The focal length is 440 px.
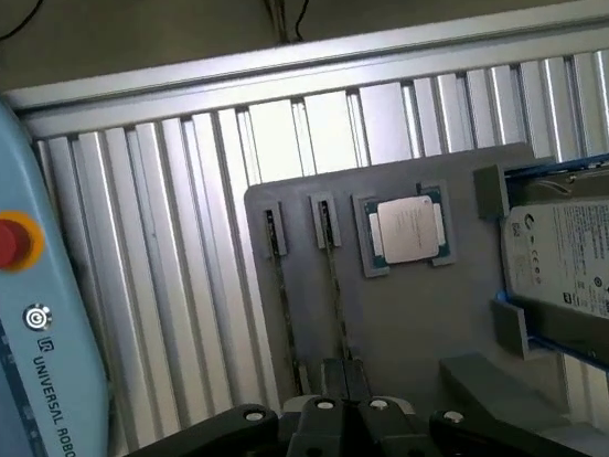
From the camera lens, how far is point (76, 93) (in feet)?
1.003

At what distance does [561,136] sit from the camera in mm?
315

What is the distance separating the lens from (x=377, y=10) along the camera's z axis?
3.726ft

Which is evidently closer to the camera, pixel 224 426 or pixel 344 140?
pixel 224 426

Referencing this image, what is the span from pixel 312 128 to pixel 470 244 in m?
0.139

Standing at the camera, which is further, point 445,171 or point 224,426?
point 445,171

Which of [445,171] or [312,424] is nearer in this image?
[312,424]

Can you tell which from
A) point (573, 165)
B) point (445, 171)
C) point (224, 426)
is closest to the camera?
point (224, 426)

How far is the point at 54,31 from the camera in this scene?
1143 millimetres

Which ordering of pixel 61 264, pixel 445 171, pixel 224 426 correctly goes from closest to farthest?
pixel 224 426 → pixel 61 264 → pixel 445 171

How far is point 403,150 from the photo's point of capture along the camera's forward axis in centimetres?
31.2

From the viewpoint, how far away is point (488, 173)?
282 millimetres

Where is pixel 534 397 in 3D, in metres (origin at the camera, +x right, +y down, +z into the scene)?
(0.120, 0.089, 0.222)

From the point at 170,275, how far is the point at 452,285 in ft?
0.661

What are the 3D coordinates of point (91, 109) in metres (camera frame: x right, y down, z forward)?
(-0.154, -0.086, 0.315)

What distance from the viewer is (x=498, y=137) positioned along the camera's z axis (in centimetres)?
31.6

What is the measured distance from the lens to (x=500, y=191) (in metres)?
0.269

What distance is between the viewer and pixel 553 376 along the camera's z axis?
311 millimetres

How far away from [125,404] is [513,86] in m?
0.368

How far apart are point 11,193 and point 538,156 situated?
0.354 m

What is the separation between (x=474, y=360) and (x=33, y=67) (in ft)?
4.218

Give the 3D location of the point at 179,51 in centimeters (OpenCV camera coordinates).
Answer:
(-32.7, -46.2, 114.2)

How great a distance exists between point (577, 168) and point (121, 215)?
0.938 feet
